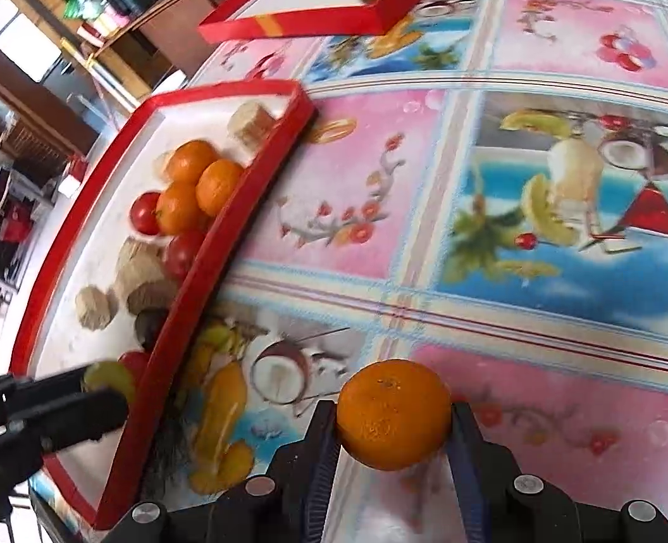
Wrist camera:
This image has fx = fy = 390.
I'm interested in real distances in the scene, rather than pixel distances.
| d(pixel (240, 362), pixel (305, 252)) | 6.5 cm |
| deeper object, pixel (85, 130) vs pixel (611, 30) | pixel (85, 130) |
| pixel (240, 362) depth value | 18.9 cm |
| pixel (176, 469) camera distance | 18.0 cm |
